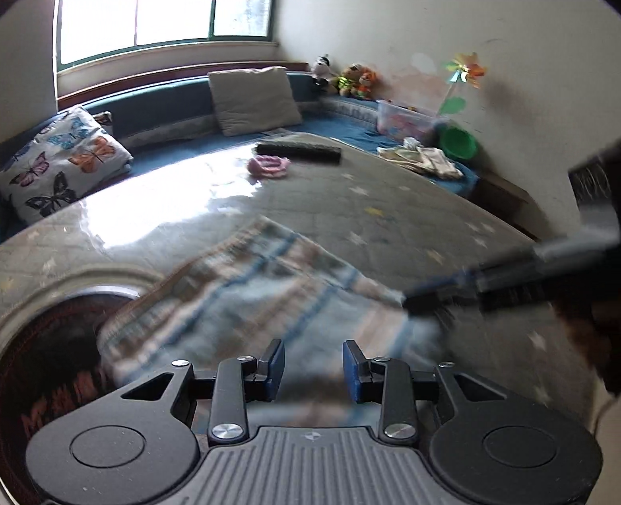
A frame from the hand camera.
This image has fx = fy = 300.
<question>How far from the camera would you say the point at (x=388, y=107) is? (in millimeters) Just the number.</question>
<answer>1736</answer>
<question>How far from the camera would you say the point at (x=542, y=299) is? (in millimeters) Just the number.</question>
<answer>123</answer>
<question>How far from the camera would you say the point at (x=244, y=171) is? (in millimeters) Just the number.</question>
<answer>463</answer>
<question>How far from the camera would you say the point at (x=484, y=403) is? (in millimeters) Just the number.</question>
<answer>62</answer>
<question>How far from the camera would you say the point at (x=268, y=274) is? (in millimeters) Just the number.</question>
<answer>236</answer>
